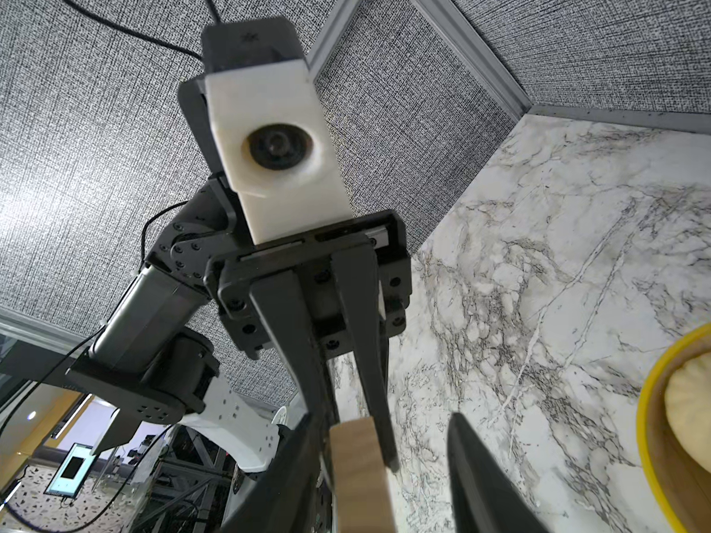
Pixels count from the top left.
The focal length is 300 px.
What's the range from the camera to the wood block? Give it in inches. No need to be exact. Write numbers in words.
three inches
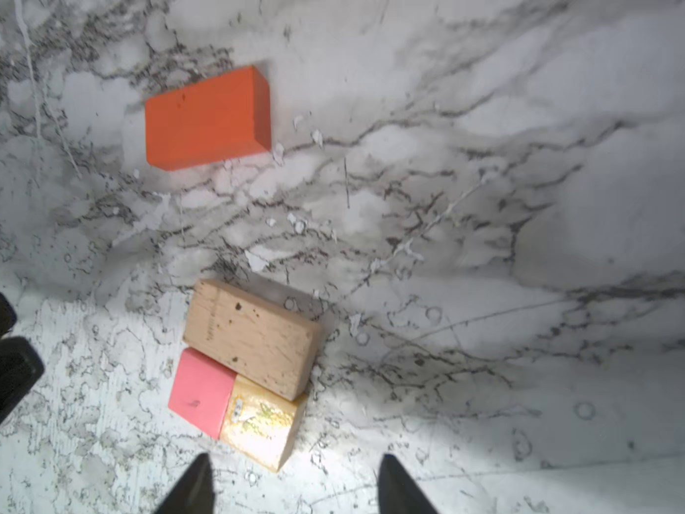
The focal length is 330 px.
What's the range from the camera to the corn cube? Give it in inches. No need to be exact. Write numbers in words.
five inches
